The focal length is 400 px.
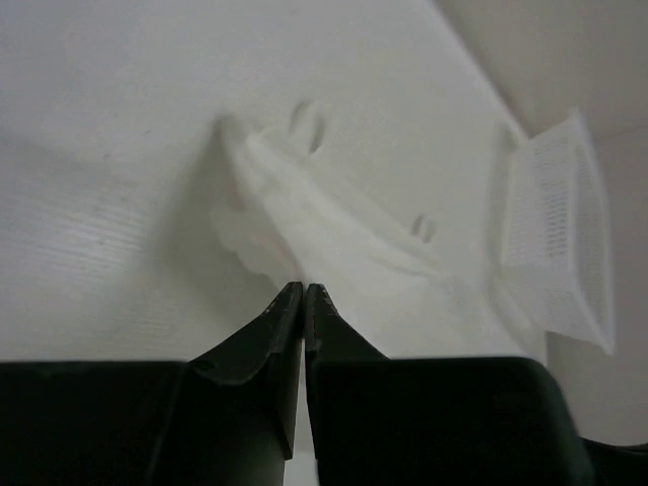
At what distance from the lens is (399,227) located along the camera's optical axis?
40.5 cm

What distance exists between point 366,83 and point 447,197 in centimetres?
18.2

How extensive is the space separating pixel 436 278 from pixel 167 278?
0.316 metres

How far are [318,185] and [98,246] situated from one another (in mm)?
174

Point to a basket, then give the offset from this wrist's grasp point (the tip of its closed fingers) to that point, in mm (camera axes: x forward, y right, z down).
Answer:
[557, 233], offset (386, 334, -38)

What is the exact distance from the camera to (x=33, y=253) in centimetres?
17.9

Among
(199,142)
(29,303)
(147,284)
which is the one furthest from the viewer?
(199,142)

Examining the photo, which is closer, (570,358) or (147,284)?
(147,284)

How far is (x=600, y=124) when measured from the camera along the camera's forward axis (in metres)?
0.765

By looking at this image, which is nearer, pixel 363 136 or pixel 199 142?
pixel 199 142

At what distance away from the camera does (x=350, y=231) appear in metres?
0.345

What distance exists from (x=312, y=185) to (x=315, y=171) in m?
0.014

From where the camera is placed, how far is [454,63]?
564 mm

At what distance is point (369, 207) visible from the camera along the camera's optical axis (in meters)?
0.370

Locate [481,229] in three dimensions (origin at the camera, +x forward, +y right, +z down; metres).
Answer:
(0.560, 0.235, -0.028)

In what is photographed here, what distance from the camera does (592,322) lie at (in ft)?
1.806

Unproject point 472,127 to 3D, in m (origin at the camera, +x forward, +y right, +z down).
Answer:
(0.583, 0.232, -0.181)

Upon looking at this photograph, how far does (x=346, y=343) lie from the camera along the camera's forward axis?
0.286ft

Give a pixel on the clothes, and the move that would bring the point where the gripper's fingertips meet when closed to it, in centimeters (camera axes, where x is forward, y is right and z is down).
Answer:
(334, 233), offset (18.0, 2.0, -2.9)
